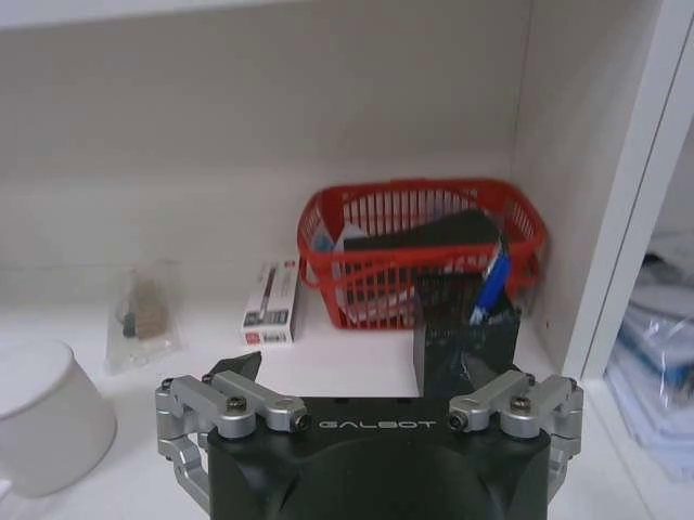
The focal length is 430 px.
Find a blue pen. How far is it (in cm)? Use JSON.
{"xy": [490, 286], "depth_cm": 35.8}
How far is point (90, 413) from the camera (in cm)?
36.3
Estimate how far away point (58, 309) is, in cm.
58.0
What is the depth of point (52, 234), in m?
0.647
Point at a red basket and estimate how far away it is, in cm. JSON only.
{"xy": [423, 255], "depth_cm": 39.5}
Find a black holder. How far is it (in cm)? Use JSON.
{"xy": [466, 347], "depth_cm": 33.5}
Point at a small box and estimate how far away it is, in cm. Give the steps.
Location: (272, 304)
Endpoints: (249, 300), (294, 305)
Size in the image = sqrt((294 - 249)**2 + (305 - 300)**2) = 45 px
Actual size ~ 5.7 cm
Depth = focal length * actual size / size in the image = 430 * 5.7 / 45 = 54.5 cm
